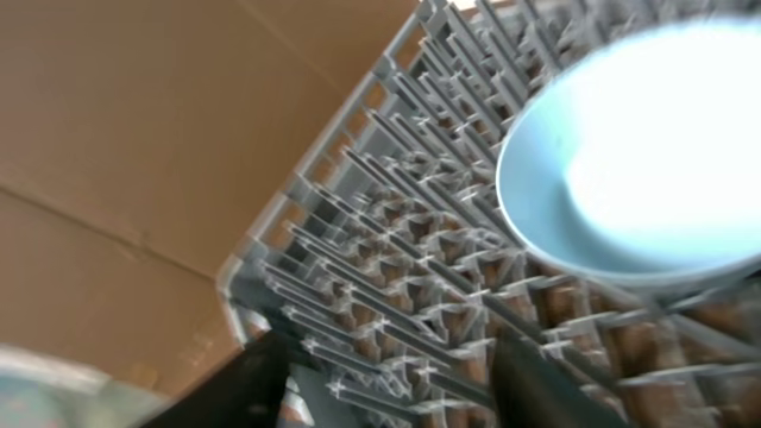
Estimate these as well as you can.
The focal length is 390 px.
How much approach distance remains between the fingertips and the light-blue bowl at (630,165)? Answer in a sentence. The light-blue bowl at (630,165) lies ahead of the gripper tips, along the gripper axis, by 0.122 meters.
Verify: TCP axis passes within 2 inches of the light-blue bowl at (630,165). No
